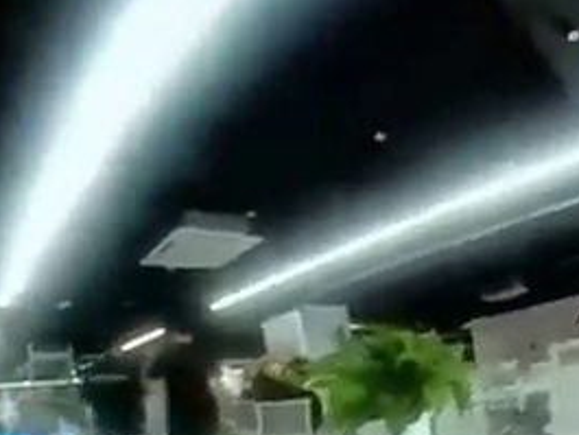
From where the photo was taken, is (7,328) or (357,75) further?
(7,328)

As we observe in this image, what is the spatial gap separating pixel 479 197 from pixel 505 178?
296 millimetres

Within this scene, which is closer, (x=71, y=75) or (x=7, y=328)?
(x=71, y=75)

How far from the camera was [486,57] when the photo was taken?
8.147 feet

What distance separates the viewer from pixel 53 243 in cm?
374.1

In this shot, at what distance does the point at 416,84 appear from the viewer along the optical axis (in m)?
2.702

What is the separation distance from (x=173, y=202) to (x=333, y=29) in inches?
74.88

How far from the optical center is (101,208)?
11.227 feet

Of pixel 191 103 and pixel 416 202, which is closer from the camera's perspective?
pixel 191 103

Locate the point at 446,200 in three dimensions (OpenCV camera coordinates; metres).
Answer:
(1.335, -0.202, 3.817)

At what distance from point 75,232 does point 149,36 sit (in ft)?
7.157

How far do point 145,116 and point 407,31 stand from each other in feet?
5.129

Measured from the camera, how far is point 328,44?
237.9 cm

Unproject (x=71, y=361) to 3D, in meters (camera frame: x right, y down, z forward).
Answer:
(-2.554, 1.606, 4.784)

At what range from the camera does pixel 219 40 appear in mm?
2249

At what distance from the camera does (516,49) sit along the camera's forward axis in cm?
239.6

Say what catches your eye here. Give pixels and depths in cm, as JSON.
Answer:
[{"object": "potted plant", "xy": [394, 394], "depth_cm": 80.5}]

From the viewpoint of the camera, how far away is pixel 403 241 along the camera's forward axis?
4.238 meters
